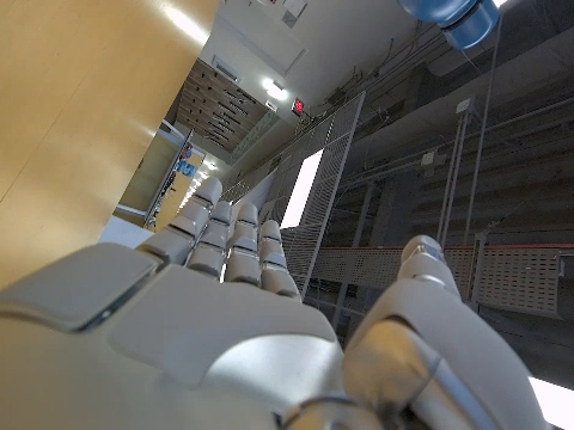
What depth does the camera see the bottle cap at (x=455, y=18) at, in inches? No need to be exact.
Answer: Somewhere near 10in.
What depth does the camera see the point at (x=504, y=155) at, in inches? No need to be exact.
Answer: Somewhere near 116in.
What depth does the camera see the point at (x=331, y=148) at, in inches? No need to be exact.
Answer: Somewhere near 157in.
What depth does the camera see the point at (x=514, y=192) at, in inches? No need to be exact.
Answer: Somewhere near 107in.
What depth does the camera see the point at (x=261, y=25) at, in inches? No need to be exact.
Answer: Somewhere near 195in.
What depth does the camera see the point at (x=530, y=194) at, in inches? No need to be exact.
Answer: Somewhere near 103in.
